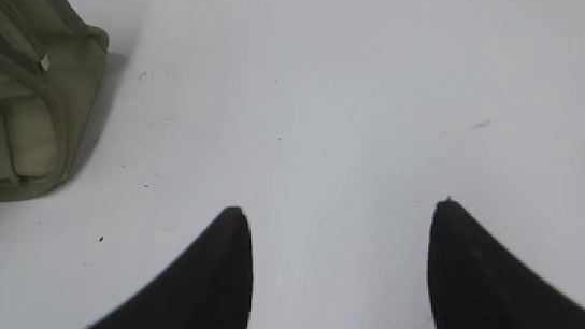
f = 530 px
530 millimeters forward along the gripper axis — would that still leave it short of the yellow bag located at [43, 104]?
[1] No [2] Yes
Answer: 1
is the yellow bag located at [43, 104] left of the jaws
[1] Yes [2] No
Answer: 1
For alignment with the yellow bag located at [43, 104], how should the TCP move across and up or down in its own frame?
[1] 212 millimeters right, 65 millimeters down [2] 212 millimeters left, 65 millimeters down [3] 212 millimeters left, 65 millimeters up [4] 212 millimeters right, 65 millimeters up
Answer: 2
